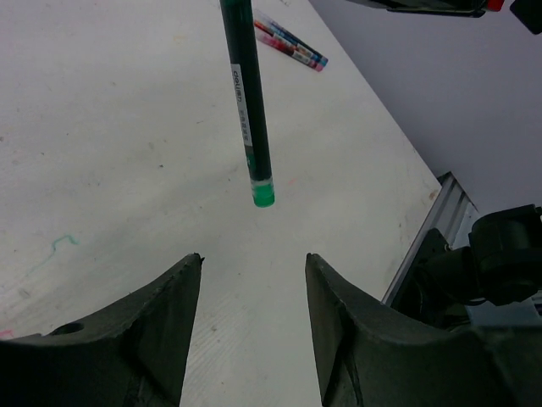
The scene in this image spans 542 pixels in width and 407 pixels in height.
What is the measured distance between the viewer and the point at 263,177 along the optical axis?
0.133 metres

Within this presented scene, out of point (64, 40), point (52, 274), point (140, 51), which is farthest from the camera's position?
point (140, 51)

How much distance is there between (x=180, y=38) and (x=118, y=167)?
18.7cm

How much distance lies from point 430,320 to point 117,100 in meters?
0.415

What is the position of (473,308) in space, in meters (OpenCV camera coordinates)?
(0.296, 0.153, 0.490)

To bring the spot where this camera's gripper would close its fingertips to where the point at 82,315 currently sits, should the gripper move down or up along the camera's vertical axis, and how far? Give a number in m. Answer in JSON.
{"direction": "down", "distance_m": 0.045}

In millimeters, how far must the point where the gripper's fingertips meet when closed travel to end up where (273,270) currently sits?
164

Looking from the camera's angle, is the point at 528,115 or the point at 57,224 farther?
the point at 528,115

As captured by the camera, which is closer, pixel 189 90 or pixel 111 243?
pixel 111 243

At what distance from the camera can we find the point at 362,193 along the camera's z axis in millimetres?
447

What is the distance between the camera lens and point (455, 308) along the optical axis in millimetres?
453

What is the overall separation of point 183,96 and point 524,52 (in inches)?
20.61

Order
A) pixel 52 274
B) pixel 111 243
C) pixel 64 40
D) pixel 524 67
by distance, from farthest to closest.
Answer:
pixel 524 67, pixel 64 40, pixel 111 243, pixel 52 274

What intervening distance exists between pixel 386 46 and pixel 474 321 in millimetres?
487

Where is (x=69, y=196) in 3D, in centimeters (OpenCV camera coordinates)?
(-14.5, -0.7, 22.9)

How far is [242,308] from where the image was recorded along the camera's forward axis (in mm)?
273

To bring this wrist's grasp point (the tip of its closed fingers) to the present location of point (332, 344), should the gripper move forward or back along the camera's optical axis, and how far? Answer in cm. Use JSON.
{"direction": "back", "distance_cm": 5.8}

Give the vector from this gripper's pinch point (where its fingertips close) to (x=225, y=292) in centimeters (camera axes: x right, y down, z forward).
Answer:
(-3.3, 4.7, 12.2)

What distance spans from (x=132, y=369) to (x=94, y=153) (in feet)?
0.733

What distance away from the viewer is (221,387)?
0.237 m

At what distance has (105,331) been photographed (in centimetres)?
7.2

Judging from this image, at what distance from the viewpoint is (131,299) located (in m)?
0.094

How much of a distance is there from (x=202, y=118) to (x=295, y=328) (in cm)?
22.1

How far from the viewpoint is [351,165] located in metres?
0.459

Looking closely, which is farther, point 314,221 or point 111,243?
point 314,221

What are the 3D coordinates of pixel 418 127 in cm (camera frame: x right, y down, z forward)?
(27.6, -15.2, 63.7)

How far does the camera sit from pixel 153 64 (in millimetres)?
324
